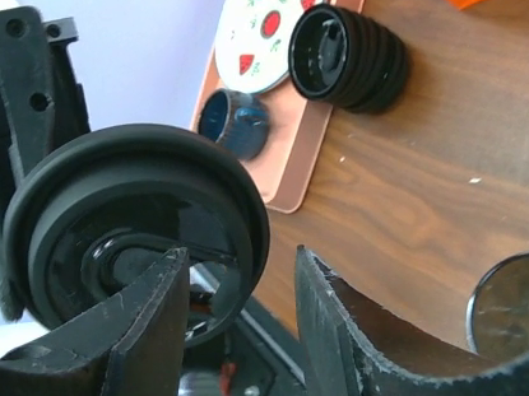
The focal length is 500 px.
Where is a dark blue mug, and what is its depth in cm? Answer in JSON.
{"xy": [237, 122], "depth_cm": 57.9}
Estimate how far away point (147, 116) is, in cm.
76.5
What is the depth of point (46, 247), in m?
0.150
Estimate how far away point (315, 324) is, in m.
0.107
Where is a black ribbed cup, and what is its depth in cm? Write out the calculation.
Location: (369, 75)
Edges: (290, 44), (408, 76)
Size in pixels = √((408 - 290)² + (76 - 44)²) = 122 px
True size ≈ 11.8 cm
Distance = focal length · true size / size in pixels = 500 · 11.8 / 122 = 48.4 cm
